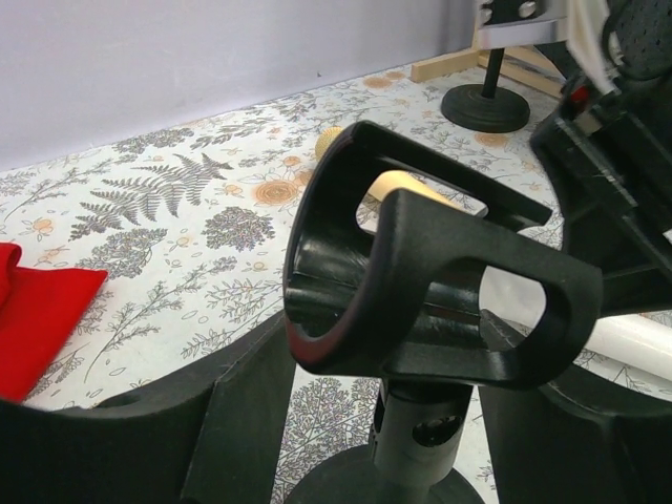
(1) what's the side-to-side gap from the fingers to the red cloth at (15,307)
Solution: left 9.6 inches
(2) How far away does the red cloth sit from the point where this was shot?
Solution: around 11.5 inches
